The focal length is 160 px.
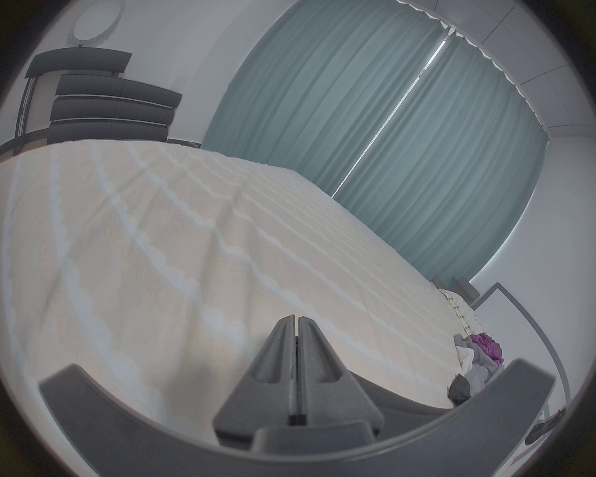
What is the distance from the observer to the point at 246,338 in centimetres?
11.4

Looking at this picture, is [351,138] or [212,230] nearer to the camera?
[212,230]

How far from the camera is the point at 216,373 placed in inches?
3.17

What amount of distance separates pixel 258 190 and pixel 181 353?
367mm

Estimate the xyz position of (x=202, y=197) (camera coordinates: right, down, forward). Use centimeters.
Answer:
(-15.0, -6.5, 22.8)

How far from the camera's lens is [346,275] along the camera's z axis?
0.302 meters

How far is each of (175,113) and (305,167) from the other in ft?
4.733

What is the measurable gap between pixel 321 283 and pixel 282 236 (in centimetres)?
10.1

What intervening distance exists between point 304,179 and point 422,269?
4.451ft

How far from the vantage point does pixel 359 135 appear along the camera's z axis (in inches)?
44.66

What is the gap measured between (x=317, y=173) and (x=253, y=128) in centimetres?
82.4

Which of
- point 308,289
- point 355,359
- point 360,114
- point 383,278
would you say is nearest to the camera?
point 355,359

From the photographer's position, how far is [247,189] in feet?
1.164

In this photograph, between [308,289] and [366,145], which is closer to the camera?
[308,289]

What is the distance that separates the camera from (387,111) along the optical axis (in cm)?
99.2

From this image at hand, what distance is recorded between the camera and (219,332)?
0.343 ft

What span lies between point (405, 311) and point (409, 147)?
4.278ft

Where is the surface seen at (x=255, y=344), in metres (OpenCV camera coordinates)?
(-0.035, 0.086, 0.115)

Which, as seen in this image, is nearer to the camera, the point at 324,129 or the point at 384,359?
the point at 384,359

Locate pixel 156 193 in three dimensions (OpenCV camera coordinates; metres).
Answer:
(-0.193, -0.062, 0.173)

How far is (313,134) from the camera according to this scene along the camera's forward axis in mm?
1246

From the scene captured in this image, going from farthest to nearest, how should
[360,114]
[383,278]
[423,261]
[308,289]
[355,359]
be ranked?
[423,261], [360,114], [383,278], [308,289], [355,359]

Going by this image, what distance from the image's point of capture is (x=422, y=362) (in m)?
0.206
